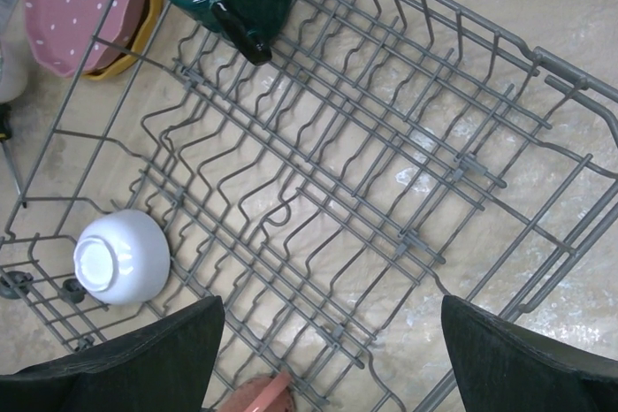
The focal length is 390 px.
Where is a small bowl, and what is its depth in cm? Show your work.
Location: (121, 252)
Edges: (74, 263), (169, 250)
Apparent span = √((169 - 74)² + (263 - 250)²) = 96 px
Actual span ≈ 10.1 cm
Distance = focal length × actual span / apparent span = 390 × 10.1 / 96 = 41.0 cm
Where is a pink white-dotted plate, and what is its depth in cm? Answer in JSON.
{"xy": [64, 13], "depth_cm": 44.8}
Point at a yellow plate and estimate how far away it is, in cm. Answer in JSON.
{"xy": [145, 34], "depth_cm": 42.1}
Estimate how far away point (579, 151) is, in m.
0.310
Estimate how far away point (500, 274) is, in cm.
33.3
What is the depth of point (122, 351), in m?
0.085
